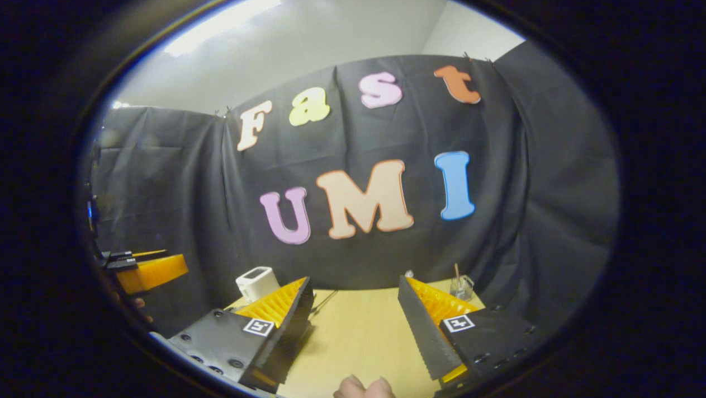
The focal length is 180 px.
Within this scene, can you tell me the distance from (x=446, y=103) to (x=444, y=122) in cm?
12.4

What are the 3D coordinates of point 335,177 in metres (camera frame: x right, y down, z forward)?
(-0.073, -0.102, 0.751)

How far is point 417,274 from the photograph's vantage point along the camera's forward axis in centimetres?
72.8

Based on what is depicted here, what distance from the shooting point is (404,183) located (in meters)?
0.70

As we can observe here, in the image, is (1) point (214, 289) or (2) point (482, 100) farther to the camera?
(1) point (214, 289)

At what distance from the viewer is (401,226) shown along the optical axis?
0.71m

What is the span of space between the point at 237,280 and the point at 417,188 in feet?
3.07

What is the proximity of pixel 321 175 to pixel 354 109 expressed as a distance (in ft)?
1.21

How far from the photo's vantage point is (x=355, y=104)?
2.313 ft

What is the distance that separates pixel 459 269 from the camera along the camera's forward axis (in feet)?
2.24

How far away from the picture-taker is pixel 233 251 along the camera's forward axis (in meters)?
0.80

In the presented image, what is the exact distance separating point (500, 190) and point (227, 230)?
138.8 centimetres

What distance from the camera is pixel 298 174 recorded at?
772 millimetres

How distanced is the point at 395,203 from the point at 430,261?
1.145ft

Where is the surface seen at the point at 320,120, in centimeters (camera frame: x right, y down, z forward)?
(-15.1, -41.0, 73.7)

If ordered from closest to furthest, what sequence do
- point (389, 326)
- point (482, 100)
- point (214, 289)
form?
point (389, 326) → point (482, 100) → point (214, 289)

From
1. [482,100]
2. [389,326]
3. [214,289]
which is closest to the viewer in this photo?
[389,326]

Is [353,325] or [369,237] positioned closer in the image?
[353,325]

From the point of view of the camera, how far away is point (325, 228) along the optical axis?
78.1 centimetres

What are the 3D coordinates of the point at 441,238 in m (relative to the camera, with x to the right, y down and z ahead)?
(0.382, 0.190, 0.689)

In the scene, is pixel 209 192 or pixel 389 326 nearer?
pixel 389 326

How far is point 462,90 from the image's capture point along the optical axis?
588 millimetres

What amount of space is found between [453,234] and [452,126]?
0.54 m
